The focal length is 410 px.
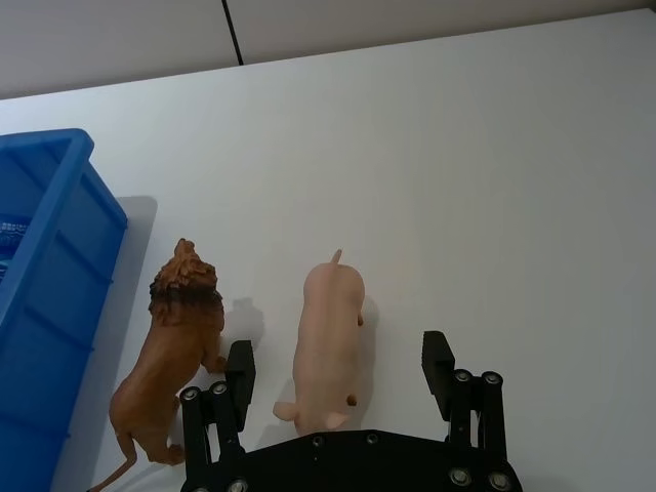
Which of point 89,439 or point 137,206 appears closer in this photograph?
point 89,439

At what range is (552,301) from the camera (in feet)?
0.749

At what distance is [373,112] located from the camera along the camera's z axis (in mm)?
351

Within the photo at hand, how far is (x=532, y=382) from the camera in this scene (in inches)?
8.00

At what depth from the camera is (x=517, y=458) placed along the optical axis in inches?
7.23

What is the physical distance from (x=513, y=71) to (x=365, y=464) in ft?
1.240

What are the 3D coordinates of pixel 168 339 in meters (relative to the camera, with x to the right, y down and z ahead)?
(-0.070, 0.041, 0.179)

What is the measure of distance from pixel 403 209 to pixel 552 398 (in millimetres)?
143

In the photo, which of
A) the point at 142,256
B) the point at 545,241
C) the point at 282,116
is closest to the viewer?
the point at 545,241

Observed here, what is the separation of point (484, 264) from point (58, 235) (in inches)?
9.62

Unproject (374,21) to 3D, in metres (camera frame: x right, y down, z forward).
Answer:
(0.049, -0.228, 0.405)

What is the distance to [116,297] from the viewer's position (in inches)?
10.14

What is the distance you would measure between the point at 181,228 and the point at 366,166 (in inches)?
5.69

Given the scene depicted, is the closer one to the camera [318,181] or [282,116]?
[318,181]

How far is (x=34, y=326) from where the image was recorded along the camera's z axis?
19.2 centimetres

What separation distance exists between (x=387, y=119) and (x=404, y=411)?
0.782ft

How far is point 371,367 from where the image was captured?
216mm

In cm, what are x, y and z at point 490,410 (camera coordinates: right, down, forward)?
(5.7, 5.7, 13.8)

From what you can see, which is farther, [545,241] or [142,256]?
[142,256]

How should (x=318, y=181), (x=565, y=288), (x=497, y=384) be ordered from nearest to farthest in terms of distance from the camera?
1. (x=497, y=384)
2. (x=565, y=288)
3. (x=318, y=181)

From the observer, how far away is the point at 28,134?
25.4 centimetres

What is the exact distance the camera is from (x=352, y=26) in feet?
1.338

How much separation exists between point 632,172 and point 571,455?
20.3cm
